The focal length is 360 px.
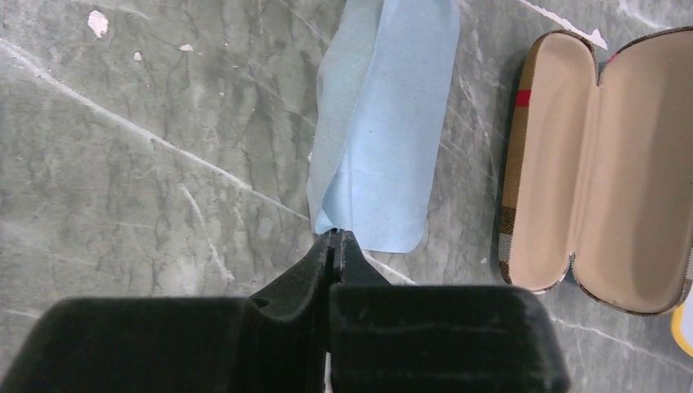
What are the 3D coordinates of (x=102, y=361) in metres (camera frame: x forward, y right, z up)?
(0.030, -0.021, -0.014)

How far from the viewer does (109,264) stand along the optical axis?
5.34 inches

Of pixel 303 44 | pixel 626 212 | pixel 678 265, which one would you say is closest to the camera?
pixel 303 44

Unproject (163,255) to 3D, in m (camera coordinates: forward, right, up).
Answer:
(0.144, -0.077, -0.025)

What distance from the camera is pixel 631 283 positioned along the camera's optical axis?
207 mm

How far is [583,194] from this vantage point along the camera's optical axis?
22.9cm

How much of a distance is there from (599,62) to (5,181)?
337 mm

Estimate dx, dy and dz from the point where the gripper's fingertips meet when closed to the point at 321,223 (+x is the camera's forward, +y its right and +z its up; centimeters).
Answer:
(1.8, -0.9, 0.5)

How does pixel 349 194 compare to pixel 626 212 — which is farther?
pixel 626 212

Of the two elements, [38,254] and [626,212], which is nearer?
[38,254]

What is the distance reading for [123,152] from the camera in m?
0.13

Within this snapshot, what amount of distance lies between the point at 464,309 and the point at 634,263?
238mm

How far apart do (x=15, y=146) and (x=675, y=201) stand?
30.1 centimetres

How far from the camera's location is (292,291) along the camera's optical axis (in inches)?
3.22

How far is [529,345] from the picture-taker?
0.03 metres

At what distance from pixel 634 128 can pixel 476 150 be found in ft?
0.34

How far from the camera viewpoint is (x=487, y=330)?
3.1 cm

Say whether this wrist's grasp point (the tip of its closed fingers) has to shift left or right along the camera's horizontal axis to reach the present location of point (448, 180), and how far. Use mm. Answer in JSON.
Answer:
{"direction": "right", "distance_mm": 61}

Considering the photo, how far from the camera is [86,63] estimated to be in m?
0.12

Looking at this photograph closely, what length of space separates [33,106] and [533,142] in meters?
0.25

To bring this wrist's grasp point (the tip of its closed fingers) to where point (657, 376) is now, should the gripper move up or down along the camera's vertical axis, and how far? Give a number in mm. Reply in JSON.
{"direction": "down", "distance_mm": 163}

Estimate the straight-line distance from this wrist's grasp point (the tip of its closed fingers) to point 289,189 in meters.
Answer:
0.04

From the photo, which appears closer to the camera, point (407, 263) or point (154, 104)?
point (154, 104)

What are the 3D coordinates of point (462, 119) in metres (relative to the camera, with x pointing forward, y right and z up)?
(0.204, 0.063, 0.044)

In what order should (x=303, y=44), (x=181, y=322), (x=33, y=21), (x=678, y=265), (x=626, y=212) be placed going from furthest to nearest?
(x=626, y=212) > (x=678, y=265) > (x=303, y=44) > (x=33, y=21) > (x=181, y=322)

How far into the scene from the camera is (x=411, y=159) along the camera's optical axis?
19.1 cm

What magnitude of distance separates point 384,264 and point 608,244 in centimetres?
14.9
